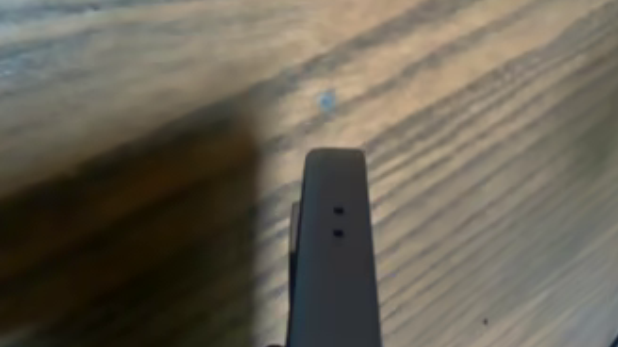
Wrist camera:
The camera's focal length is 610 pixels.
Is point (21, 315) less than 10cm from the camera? Yes
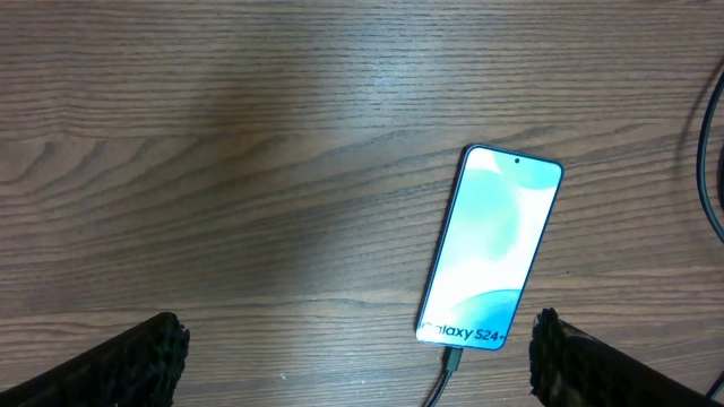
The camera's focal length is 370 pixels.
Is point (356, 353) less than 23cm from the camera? No
